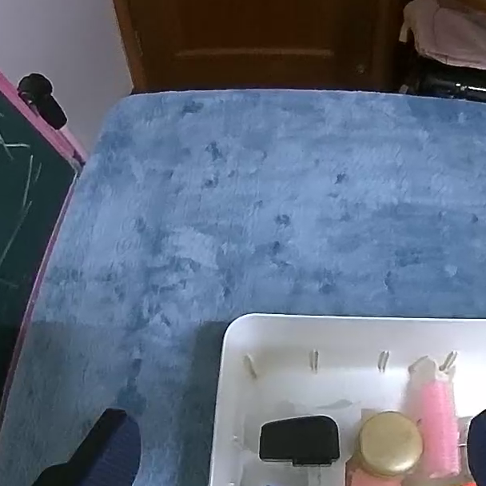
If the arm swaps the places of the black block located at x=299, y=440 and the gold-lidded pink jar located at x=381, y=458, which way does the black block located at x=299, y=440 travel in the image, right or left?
right
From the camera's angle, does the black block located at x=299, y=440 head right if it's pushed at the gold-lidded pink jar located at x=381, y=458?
yes
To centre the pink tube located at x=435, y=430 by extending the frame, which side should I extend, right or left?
right
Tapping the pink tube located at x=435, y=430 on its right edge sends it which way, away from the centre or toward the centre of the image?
toward the centre
